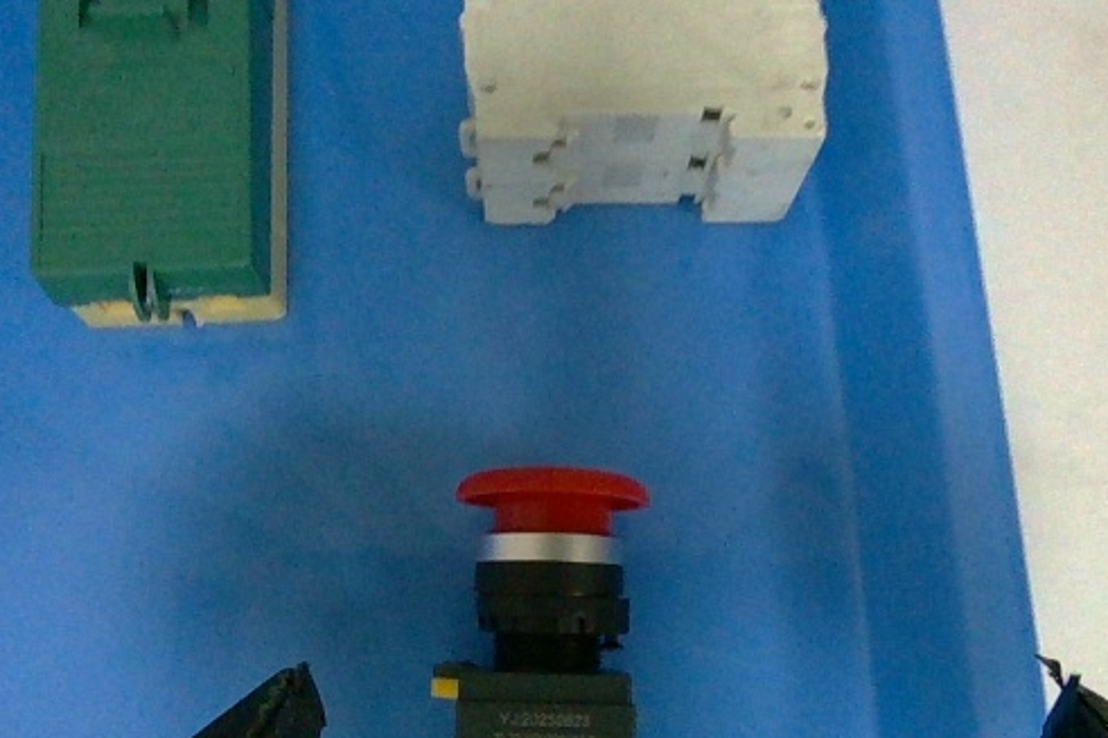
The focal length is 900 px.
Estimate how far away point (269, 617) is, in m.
0.186
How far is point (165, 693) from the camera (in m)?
0.182
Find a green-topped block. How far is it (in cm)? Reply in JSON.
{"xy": [154, 127], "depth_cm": 17.5}
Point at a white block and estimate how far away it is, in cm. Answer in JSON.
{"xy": [639, 77], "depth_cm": 17.8}
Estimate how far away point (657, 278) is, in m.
0.208
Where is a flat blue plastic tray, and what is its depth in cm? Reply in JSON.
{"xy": [73, 567], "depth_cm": 18.6}
